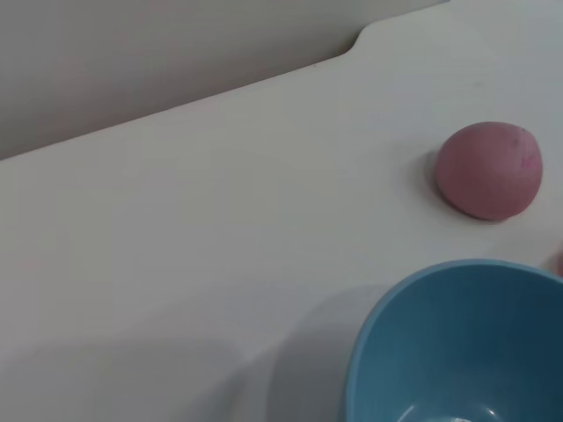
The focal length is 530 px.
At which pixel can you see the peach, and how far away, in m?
(488, 170), 0.323 m

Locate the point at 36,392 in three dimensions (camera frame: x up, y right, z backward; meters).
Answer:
(-0.077, -0.102, -0.232)

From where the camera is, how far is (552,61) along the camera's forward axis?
1.593 feet

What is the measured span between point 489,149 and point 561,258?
0.086m

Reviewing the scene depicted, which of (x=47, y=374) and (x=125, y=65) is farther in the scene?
(x=125, y=65)

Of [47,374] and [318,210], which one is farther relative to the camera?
[318,210]

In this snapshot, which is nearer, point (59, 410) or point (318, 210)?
point (59, 410)

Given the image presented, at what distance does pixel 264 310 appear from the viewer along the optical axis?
0.277 meters

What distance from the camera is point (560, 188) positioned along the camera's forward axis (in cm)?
38.3

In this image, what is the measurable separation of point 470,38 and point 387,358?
358 millimetres

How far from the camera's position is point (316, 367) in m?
0.264

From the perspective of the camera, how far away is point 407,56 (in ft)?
1.467

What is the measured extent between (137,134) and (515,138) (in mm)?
233

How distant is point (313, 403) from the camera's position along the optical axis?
0.252m

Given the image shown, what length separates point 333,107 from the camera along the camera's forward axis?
15.34 inches

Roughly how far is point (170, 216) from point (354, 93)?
0.182m

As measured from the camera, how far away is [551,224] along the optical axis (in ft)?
1.174

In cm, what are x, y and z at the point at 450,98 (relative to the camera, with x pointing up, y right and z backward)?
(9.0, 13.7, -42.3)
